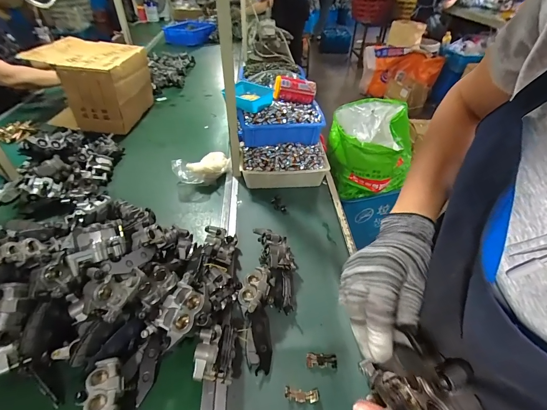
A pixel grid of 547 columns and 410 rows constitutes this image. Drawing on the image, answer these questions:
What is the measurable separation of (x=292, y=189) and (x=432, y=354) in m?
0.60

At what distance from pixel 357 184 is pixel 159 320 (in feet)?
3.10

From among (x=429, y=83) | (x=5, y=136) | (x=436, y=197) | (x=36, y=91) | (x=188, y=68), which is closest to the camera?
(x=436, y=197)

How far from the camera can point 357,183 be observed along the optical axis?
3.899ft

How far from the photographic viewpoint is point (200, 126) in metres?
1.11

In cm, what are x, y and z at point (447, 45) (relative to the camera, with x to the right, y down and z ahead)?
(137.4, -126.4, 232.7)

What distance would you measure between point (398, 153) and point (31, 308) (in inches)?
43.12

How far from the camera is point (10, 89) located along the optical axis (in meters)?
1.08

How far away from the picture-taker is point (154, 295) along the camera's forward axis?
0.52 m

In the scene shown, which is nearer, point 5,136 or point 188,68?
point 5,136

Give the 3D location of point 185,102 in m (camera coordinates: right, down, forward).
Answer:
(-0.358, -0.418, 1.201)

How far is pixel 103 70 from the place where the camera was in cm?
89.4

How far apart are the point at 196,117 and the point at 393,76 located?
2010 mm

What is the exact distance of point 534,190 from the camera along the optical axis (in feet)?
0.62

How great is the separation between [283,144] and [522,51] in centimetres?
59.7

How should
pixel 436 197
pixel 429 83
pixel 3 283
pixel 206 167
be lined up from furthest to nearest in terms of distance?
1. pixel 429 83
2. pixel 206 167
3. pixel 3 283
4. pixel 436 197

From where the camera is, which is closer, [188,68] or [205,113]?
[205,113]

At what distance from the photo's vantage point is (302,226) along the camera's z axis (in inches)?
28.63

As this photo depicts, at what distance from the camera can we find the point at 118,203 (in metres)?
0.70

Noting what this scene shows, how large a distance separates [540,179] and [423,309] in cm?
14.5

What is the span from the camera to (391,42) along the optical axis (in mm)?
2366

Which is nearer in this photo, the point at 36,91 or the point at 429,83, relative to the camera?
the point at 36,91

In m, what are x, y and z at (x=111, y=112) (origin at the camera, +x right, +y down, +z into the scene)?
(-0.543, -0.310, 0.987)
